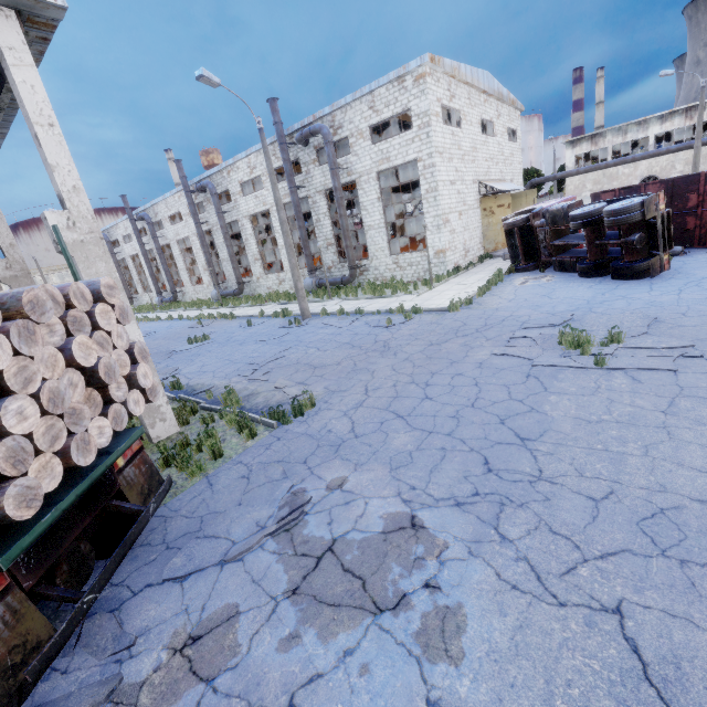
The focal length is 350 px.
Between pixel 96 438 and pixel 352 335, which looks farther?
pixel 352 335

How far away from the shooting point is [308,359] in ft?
37.5

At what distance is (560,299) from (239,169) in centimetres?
2717

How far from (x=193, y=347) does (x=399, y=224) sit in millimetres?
32386

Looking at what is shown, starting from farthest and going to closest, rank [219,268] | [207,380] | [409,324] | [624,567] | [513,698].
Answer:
[219,268]
[409,324]
[207,380]
[624,567]
[513,698]

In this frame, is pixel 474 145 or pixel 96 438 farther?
pixel 474 145

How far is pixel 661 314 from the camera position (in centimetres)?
917

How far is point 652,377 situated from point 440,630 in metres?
6.02

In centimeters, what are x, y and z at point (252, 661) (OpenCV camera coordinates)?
(-92, 279, 320)

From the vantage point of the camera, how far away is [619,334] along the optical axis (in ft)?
25.8

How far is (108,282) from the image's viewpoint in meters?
4.25

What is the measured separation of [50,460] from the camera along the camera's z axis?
10.4 feet

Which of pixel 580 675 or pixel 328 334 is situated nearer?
pixel 580 675

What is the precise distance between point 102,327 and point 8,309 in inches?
39.1

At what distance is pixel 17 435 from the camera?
2.90 meters

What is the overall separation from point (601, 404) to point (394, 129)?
32326 mm

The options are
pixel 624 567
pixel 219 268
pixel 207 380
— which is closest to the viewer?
pixel 624 567

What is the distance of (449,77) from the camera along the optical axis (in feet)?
67.1

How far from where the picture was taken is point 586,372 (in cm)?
703

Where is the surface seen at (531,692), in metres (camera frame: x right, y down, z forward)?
(1.32, 2.51, 2.62)

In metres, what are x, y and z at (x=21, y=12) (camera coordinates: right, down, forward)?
(-5.60, -5.75, 5.96)

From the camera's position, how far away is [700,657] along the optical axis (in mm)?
2619

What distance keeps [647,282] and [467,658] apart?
45.9 ft
